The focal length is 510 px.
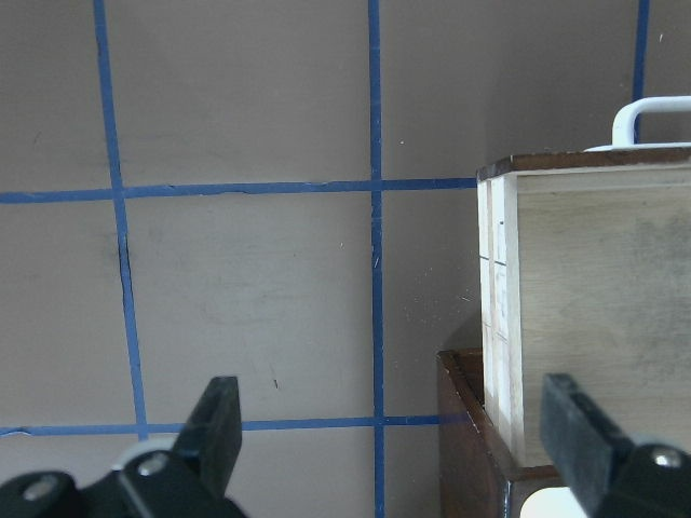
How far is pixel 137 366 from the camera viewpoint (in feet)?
1.625

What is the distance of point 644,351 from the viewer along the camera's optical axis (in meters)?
0.367

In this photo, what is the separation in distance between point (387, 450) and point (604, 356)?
0.800ft

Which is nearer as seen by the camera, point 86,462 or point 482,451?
point 482,451

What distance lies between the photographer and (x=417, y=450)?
51.5 centimetres

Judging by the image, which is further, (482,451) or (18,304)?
(18,304)

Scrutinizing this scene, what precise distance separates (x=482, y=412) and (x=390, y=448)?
173 mm

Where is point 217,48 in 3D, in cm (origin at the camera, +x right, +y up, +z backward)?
(-12.0, 18.6, -44.5)

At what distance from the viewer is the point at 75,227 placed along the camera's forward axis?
471 mm

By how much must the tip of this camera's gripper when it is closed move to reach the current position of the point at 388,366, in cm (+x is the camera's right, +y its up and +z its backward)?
(2.2, -6.9, -34.0)

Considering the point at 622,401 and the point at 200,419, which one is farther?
the point at 622,401

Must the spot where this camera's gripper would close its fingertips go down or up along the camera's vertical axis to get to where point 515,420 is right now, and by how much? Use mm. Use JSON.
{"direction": "down", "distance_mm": 68}

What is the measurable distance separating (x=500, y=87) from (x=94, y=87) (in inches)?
14.33

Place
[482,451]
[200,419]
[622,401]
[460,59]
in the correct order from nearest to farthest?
[200,419] → [482,451] → [622,401] → [460,59]

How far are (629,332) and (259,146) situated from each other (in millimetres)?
340

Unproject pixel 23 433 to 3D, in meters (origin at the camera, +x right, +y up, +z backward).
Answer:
(-0.333, -0.177, -0.506)

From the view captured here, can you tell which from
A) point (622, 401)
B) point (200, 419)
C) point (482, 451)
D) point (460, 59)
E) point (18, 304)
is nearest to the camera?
point (200, 419)

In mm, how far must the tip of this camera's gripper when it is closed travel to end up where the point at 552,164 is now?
192

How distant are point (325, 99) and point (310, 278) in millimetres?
166

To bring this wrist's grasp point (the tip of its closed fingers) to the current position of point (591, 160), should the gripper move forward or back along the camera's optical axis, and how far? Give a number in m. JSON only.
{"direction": "forward", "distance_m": 0.134}

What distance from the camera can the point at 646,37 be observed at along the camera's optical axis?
449 mm

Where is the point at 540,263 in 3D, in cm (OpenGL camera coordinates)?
(13.4, -0.4, -36.2)

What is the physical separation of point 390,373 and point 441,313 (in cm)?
7.9

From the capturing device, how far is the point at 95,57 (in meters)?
0.445

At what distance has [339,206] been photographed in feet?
1.547

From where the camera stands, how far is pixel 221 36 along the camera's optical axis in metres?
0.444

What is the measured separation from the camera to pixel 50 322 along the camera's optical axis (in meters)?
0.486
